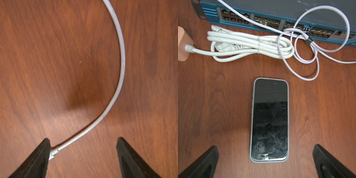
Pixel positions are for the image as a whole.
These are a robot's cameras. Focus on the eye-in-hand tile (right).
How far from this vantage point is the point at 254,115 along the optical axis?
19.0cm

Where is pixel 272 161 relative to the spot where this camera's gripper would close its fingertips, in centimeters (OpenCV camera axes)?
(1.0, 7.2, 8.6)

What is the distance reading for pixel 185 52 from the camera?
19.3 centimetres

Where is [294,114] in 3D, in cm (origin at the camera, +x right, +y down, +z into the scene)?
(6.1, 5.2, 21.6)

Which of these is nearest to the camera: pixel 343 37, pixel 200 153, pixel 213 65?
pixel 200 153

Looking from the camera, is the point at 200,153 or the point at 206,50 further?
the point at 206,50

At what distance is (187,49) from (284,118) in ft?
0.742

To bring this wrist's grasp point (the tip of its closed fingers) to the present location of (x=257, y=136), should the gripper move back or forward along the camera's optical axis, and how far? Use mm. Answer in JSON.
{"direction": "forward", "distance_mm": 90}

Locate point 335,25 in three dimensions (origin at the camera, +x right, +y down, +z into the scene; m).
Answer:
(0.155, -0.134, 0.231)

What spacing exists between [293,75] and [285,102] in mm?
68

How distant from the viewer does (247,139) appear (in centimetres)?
18.9

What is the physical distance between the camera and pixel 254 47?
199mm

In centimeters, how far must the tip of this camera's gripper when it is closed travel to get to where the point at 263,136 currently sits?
9.7

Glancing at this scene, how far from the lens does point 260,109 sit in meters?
0.195

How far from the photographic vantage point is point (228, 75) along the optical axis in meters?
0.209

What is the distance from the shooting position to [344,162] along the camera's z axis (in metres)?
0.212

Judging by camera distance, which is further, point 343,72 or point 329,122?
point 343,72

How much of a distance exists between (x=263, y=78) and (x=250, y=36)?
0.084 m

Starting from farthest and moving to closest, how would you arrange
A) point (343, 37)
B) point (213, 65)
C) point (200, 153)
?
point (343, 37) → point (213, 65) → point (200, 153)

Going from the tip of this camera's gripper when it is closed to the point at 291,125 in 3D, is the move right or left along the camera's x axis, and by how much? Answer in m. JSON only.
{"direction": "right", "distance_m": 0.053}

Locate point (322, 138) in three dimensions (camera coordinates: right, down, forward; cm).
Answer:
(12.1, 10.0, 21.5)

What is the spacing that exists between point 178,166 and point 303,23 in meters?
0.348

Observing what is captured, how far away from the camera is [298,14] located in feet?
0.724

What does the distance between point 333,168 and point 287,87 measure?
15.6 centimetres

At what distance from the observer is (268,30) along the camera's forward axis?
241 mm

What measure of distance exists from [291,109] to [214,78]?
0.172m

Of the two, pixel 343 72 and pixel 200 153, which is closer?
pixel 200 153
